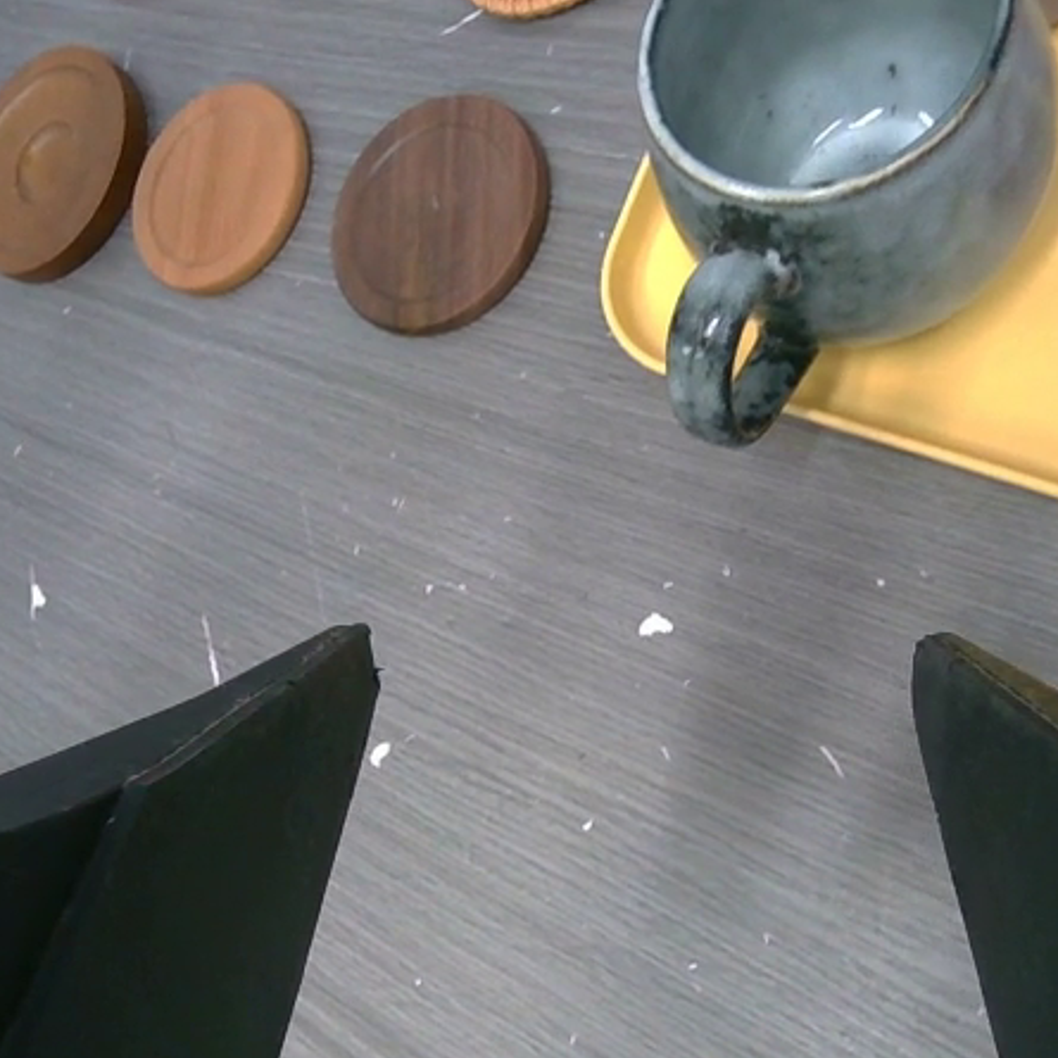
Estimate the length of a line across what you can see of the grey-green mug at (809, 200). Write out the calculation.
Actual size ≈ 8.5 cm
Opposite edges: (666, 200), (1040, 200)
Size in pixels = 1040 - 666 = 374 px
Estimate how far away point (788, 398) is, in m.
0.25
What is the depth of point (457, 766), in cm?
30.0
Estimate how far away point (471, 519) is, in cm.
31.2
